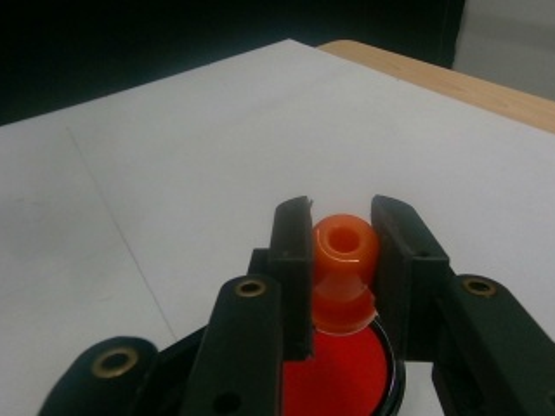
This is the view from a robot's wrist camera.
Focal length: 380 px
1. what is the distance from camera to pixel 354,106 minus the distance to pixel 97,309
Give it in centimeters.
13.7 cm
2. Need the closer of pixel 156,196 and pixel 39,87 to the camera.
pixel 156,196
3. Estimate depth: pixel 356,387. Give it in centimeters.
14.2 cm
4. Can you see whether pixel 430,385 or pixel 297,160 is farther from the camera?
pixel 297,160
